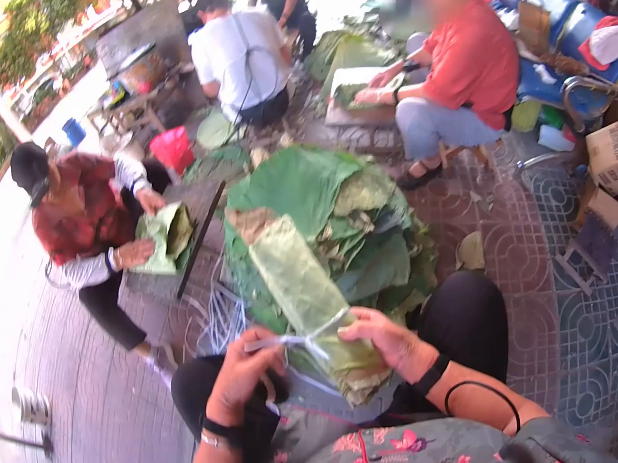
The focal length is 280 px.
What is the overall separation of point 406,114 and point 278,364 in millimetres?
778

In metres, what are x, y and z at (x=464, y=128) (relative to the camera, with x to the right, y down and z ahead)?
(0.551, -0.363, 0.828)

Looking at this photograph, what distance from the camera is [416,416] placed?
0.334 m

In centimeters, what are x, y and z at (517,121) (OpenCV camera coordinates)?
(116.0, -60.3, 114.3)

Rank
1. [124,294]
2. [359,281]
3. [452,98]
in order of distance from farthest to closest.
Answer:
[124,294] → [452,98] → [359,281]

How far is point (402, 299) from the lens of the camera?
2.750 feet

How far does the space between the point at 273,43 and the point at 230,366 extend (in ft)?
3.933

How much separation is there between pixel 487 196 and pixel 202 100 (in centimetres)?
210.5

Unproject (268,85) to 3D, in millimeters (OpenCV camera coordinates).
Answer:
(-186, -652, 1121)

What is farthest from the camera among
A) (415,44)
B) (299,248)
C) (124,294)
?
(124,294)

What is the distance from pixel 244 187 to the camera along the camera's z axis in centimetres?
71.3

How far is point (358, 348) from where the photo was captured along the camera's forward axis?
364 millimetres

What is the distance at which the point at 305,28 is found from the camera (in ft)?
5.776

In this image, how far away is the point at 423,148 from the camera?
87.6cm

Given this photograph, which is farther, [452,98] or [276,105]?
[276,105]

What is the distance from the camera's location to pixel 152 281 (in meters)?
0.787

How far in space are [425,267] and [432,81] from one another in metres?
0.633

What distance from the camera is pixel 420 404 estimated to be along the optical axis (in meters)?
0.351

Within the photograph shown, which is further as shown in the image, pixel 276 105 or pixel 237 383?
pixel 276 105

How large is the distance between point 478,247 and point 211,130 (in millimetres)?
1666

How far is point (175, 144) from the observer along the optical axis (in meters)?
1.458

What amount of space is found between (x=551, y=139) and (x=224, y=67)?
168.0 centimetres

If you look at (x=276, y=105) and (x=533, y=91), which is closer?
(x=533, y=91)
